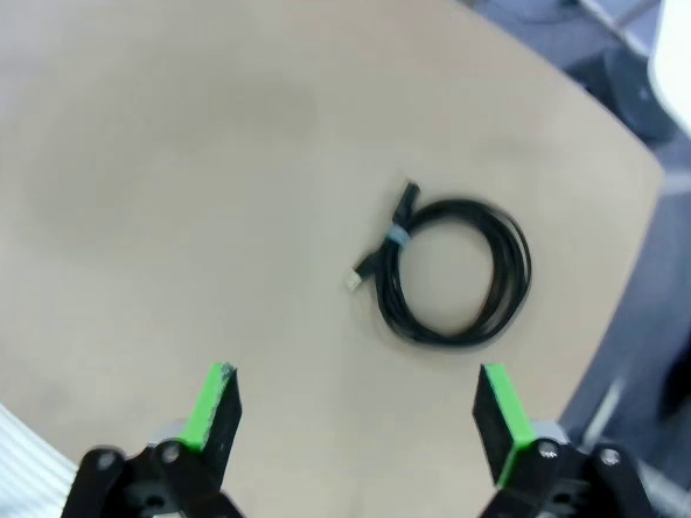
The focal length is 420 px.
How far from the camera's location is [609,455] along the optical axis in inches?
3.28

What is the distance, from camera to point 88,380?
32.5 centimetres

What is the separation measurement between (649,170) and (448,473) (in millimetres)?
388

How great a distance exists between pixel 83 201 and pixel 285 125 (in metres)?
0.20

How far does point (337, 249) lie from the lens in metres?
0.34

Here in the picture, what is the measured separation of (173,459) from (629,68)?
1290mm

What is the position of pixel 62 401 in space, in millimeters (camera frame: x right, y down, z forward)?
(-273, 135, 323)

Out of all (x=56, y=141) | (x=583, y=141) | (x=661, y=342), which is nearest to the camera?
(x=56, y=141)

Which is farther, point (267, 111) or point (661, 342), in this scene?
point (661, 342)

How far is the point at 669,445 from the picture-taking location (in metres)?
1.35

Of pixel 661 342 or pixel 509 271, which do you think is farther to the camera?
pixel 661 342

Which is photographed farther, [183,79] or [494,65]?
[494,65]

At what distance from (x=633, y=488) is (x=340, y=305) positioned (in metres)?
0.28

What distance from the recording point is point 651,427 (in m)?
1.33

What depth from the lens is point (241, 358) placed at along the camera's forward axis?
13.29 inches

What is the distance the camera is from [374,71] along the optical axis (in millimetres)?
353

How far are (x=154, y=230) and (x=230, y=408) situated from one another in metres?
0.26

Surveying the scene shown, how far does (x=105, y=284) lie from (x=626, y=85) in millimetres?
1218

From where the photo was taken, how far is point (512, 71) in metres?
0.36

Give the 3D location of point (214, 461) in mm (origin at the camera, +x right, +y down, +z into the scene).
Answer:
(-35, 54, 99)

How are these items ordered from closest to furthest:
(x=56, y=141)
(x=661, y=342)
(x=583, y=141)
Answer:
(x=56, y=141)
(x=583, y=141)
(x=661, y=342)

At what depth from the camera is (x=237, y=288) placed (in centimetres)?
33.8

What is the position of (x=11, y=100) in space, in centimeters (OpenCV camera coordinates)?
(-35.5, -17.3, 32.2)
